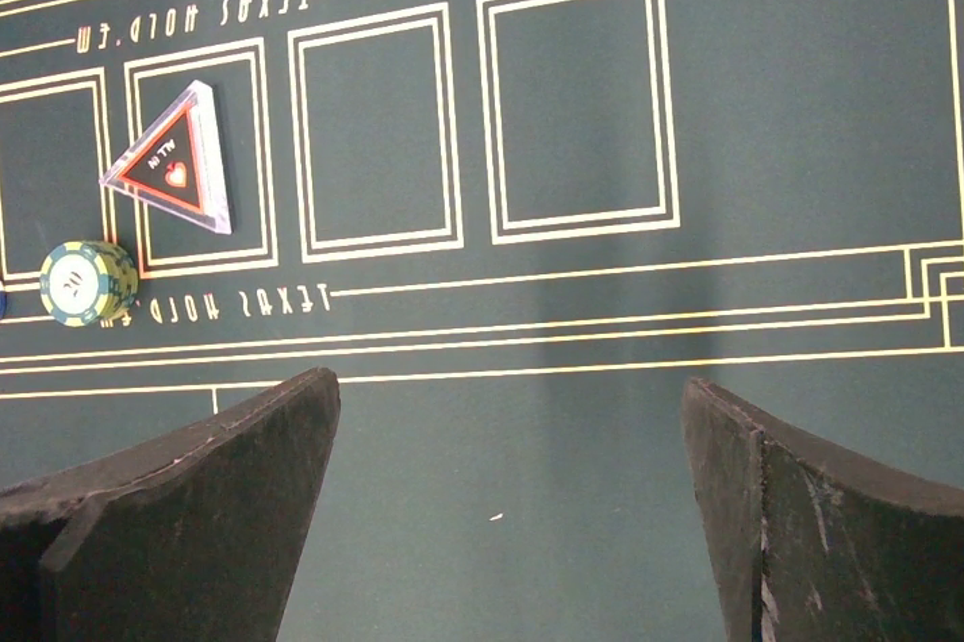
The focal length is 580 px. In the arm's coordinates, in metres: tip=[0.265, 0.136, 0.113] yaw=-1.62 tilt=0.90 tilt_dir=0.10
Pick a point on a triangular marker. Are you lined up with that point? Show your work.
Triangular marker: pixel (166, 172)
Going straight down, the gripper lands at: (563, 358)
Error right in the picture ≈ -0.186 m
Error up in the picture ≈ 0.088 m
Picture right, in the arm's axes = (cos(yaw), sin(yaw)) = (cos(-1.62), sin(-1.62)) = (-0.049, -0.999)
Picture up, in the arm's axes = (-sin(yaw), cos(yaw)) = (0.999, -0.049)
Move = error right * picture right + error up * picture up = -0.186 * (-0.049, -0.999) + 0.088 * (0.999, -0.049) = (0.097, 0.182) m
Goal = tip + move = (0.265, 0.136) + (0.097, 0.182) = (0.362, 0.318) m
Distance to move = sqrt(0.097^2 + 0.182^2) = 0.206 m
Lined up (within 0.02 m)? 0.206 >= 0.02, so no
